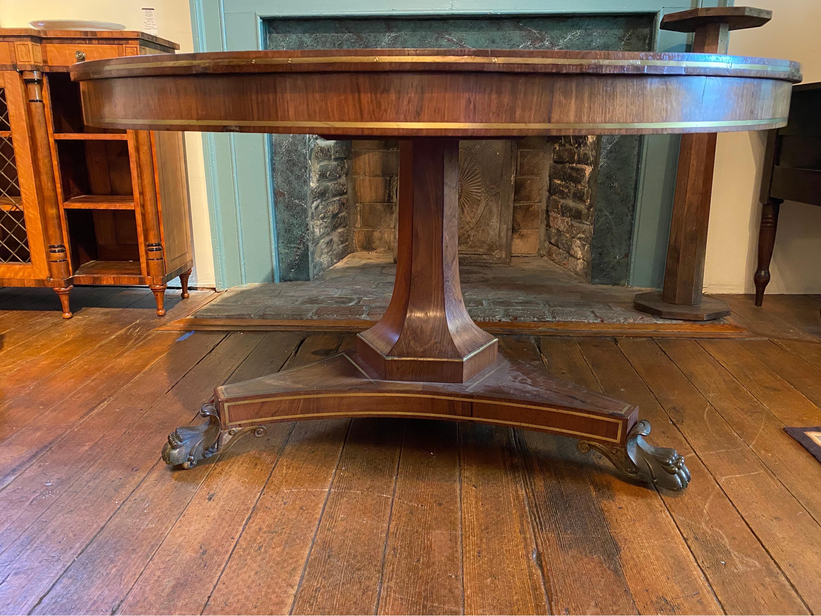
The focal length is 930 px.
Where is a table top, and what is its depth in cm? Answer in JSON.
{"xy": [440, 93], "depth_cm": 140.9}
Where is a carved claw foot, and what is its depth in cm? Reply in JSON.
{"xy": [644, 459], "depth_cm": 187.2}
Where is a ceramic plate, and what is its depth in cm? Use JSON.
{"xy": [74, 25], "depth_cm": 297.9}
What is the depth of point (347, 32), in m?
3.376
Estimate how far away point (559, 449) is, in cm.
206.2
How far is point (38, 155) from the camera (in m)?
2.975
